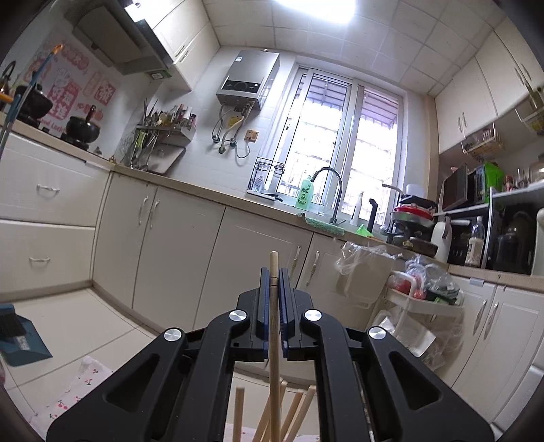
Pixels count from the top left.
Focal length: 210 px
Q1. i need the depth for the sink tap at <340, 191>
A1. about 125.0cm

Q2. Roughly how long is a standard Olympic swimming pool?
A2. A standard Olympic swimming pool is 50 metres long.

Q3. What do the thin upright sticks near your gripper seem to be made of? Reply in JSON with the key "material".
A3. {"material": "wood"}

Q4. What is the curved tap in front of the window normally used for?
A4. Supplying water at the sink

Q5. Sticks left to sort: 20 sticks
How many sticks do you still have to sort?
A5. 20 sticks

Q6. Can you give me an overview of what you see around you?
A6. You are in a kitchen with pale cabinets along the walls and a bright, tall window above the worktop. Pans and other cookware sit on the counters, and a white appliance is mounted on the tiled wall to the left of the window. Several light wooden sticks stand upright close to your dark gripper.

